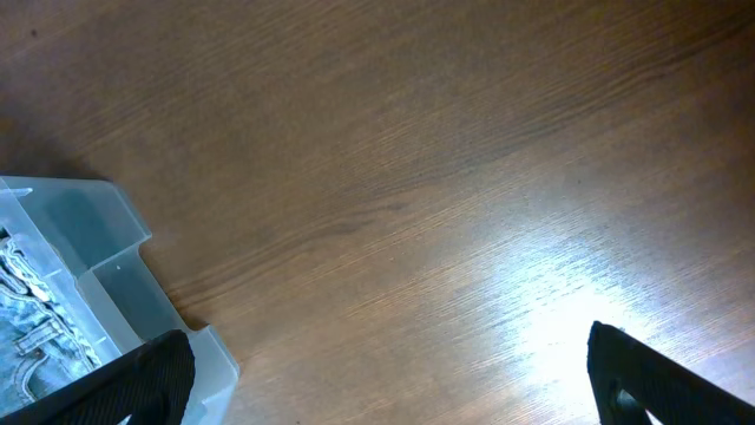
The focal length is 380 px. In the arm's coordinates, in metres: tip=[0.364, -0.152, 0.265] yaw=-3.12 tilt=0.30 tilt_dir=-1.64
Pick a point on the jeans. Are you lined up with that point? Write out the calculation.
Jeans: pixel (48, 358)
Going straight down, the gripper lands at: (367, 210)
Offset right in the image ≈ -0.237 m
Offset up in the image ≈ -0.099 m
Image right, in the arm's axes = (cos(yaw), sin(yaw)) = (cos(-3.12), sin(-3.12)) = (-1.000, -0.022)
Image up, in the arm's axes = (-sin(yaw), cos(yaw)) = (0.022, -1.000)
Move = offset right * image right + offset up * image up = -0.237 * (-1.000, -0.022) + (-0.099) * (0.022, -1.000) = (0.235, 0.104) m
Target = tip + move = (0.364, -0.152) + (0.235, 0.104) = (0.599, -0.048) m
Distance to move = sqrt(0.235^2 + 0.104^2) = 0.257 m
Lined up (within 0.02 m)? 0.257 >= 0.02, so no
